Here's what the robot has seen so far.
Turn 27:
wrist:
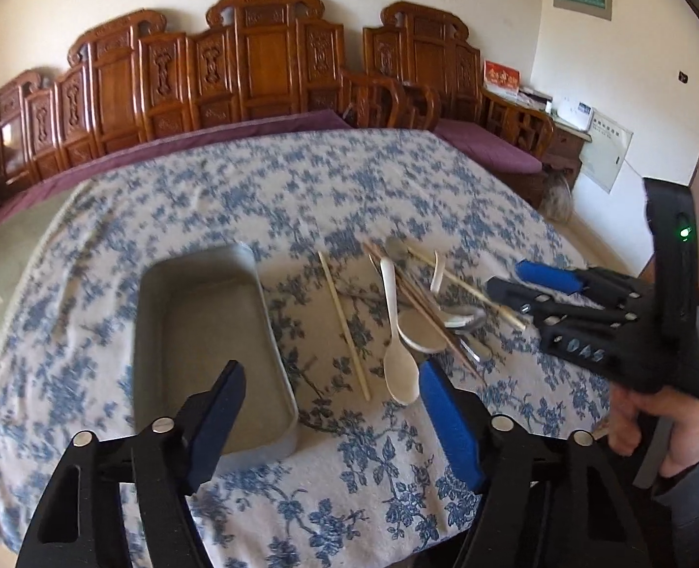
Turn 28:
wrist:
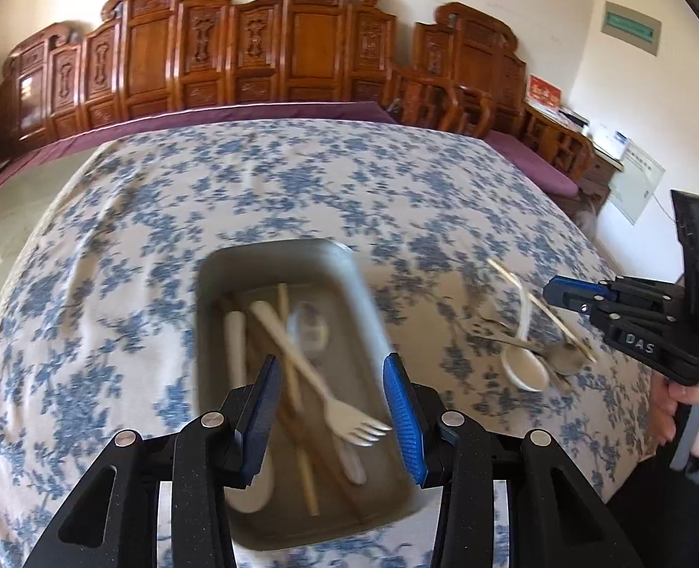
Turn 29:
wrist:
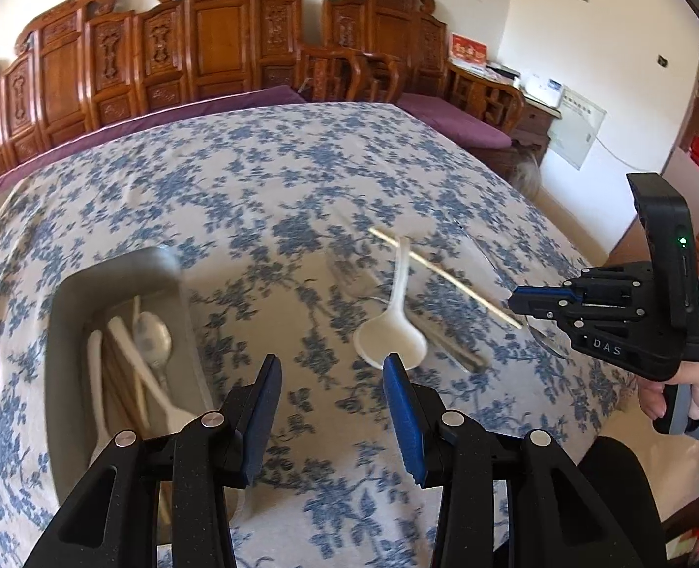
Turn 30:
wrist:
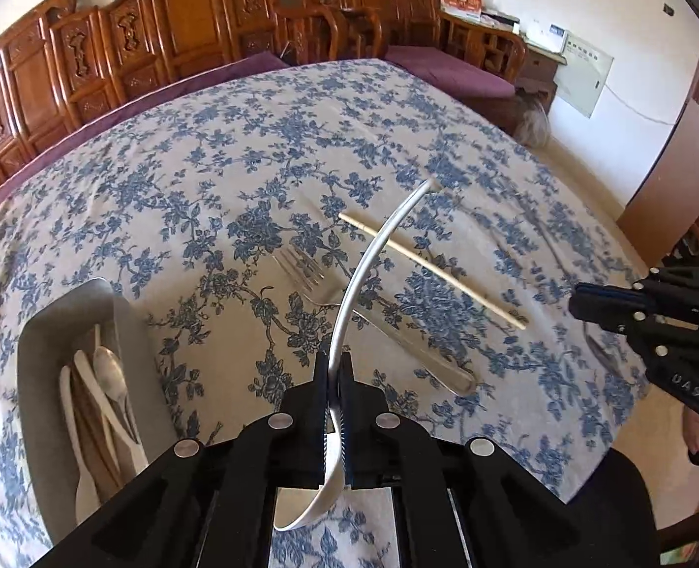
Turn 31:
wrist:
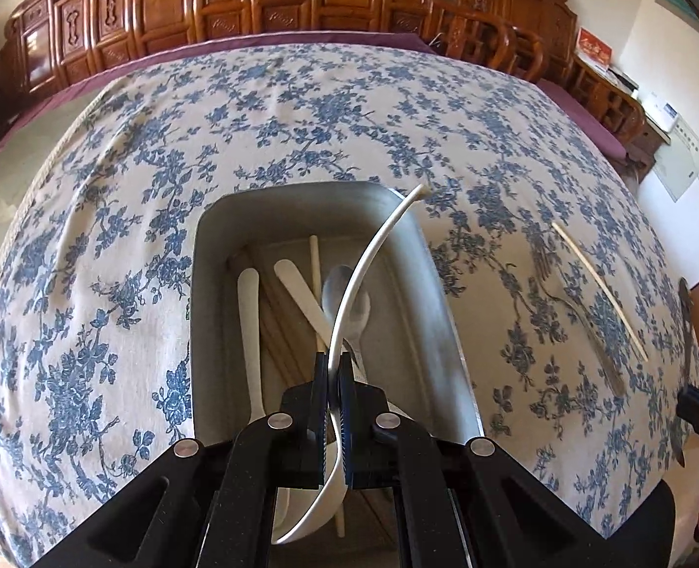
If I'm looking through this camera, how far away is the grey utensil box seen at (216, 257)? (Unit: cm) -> 17.0
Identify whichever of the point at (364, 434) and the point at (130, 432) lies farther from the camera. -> point at (130, 432)
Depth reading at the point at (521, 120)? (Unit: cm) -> 38.7
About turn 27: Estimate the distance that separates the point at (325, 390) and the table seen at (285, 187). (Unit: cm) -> 36.1
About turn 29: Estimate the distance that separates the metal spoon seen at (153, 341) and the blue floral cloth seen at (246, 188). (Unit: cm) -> 22.8
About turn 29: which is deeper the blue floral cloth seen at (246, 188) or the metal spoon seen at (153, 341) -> blue floral cloth
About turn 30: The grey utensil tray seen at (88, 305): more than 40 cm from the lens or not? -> Nope
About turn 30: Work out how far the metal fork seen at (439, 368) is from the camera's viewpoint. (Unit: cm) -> 20.6
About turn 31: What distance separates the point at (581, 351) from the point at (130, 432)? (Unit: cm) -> 34.3
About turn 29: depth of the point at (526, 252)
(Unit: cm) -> 36.3
